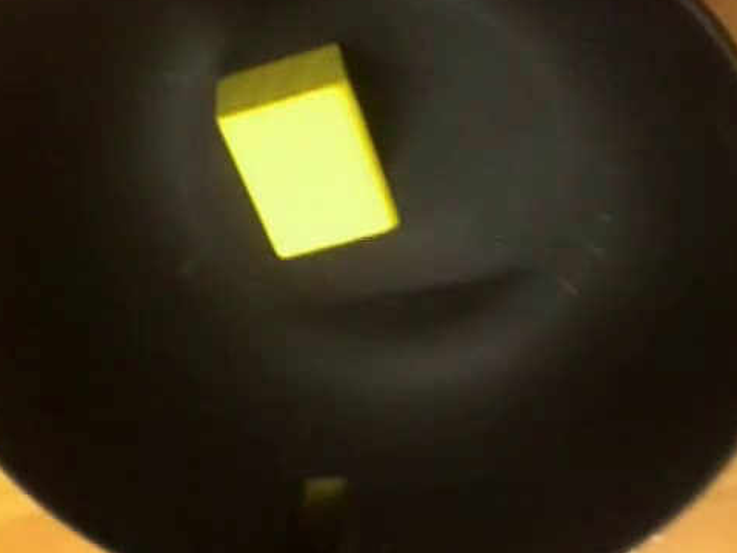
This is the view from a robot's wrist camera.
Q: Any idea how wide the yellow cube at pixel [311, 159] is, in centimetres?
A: Close to 2.9 centimetres.
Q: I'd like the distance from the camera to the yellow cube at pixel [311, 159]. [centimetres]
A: Depth: 23.9 centimetres.
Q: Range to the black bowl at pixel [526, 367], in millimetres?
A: Maybe 290 millimetres.
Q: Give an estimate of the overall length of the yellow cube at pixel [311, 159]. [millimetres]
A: Roughly 42 millimetres at its longest.
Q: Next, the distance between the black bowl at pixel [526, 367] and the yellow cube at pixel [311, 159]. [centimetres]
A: That's roughly 8.3 centimetres.
